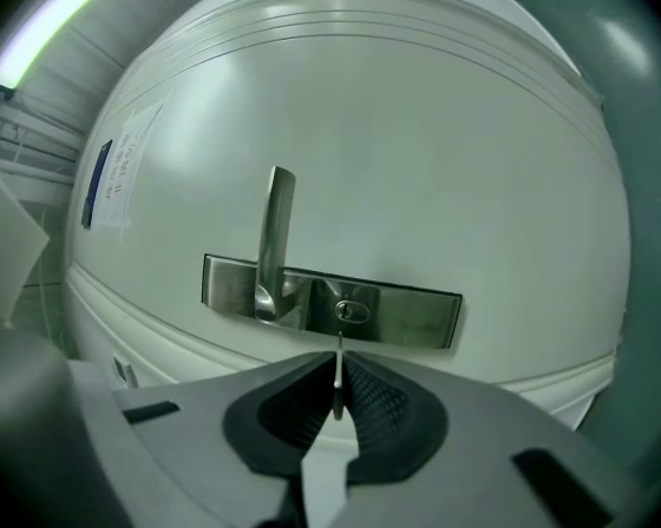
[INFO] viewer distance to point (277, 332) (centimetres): 21.0
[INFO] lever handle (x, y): (274, 236)
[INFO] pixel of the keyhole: (351, 311)
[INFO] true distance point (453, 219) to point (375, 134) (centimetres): 14.1
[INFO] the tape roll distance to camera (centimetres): No tape roll in this image.
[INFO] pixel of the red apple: No red apple visible.
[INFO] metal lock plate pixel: (418, 316)
